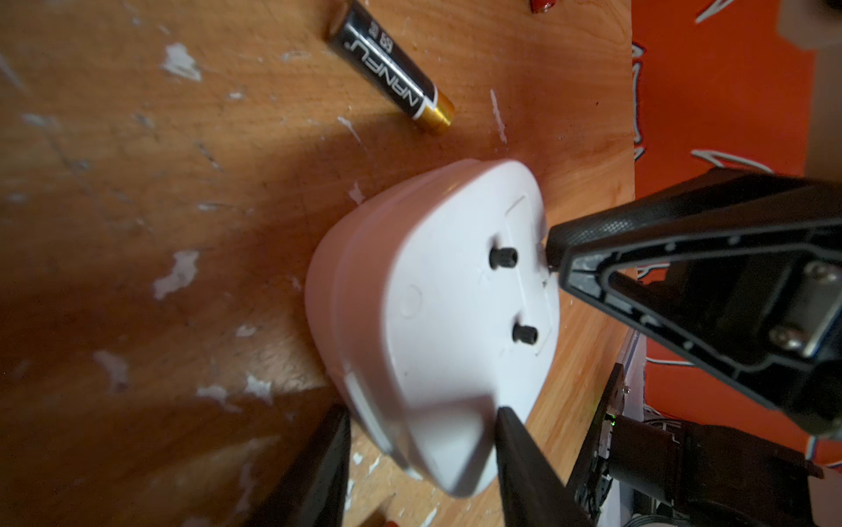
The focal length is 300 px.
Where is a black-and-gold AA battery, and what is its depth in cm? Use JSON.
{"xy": [391, 67], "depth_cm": 9.3}
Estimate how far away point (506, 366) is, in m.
0.098
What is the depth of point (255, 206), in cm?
7.8
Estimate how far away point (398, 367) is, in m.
0.068
